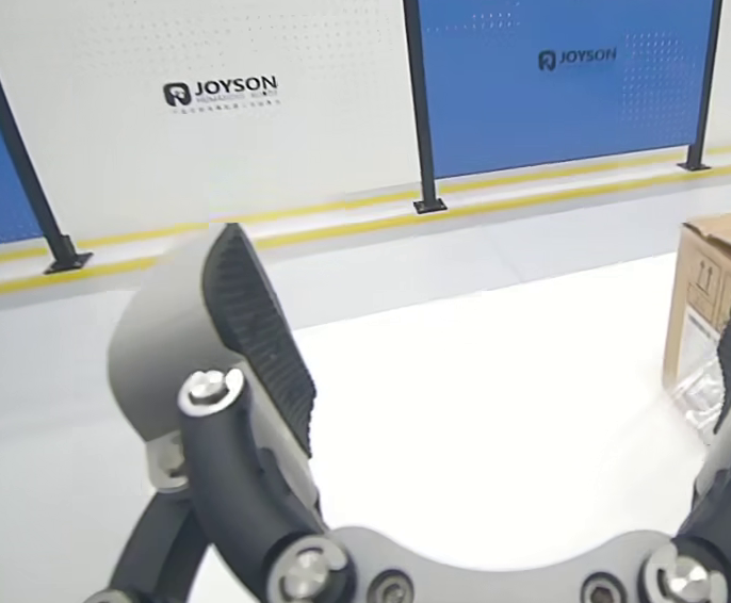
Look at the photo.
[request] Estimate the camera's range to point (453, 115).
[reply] Approximately 2.15 m
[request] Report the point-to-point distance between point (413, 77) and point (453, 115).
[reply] Approximately 0.24 m
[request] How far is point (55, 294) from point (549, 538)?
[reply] Approximately 2.19 m
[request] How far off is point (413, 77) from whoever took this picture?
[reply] Approximately 2.05 m
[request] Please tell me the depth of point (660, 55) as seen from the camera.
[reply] Approximately 2.04 m
